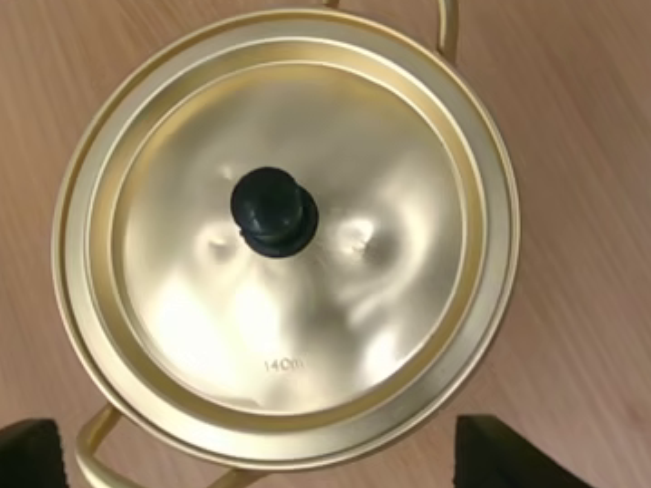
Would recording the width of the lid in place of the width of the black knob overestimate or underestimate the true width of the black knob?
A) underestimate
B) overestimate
B
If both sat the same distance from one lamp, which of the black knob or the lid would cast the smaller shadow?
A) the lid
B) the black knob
B
